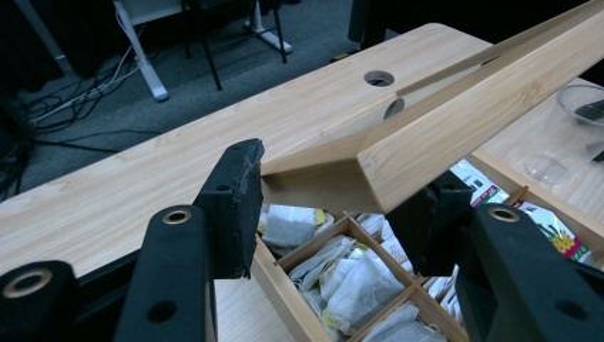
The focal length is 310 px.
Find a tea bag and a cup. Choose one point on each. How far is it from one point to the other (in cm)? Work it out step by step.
Tea bag: at (369, 288), depth: about 21.6 cm
Cup: at (569, 141), depth: about 39.7 cm
Difference in the image plane: about 32.3 cm
Depth difference = 39.7 - 21.6 = 18.1 cm
Total distance = sqrt(difference in the image plane^2 + depth difference^2) = sqrt(32.3^2 + 18.1^2) = 37.0 cm
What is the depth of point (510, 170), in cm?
27.2
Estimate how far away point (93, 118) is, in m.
1.519
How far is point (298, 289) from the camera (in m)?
0.214
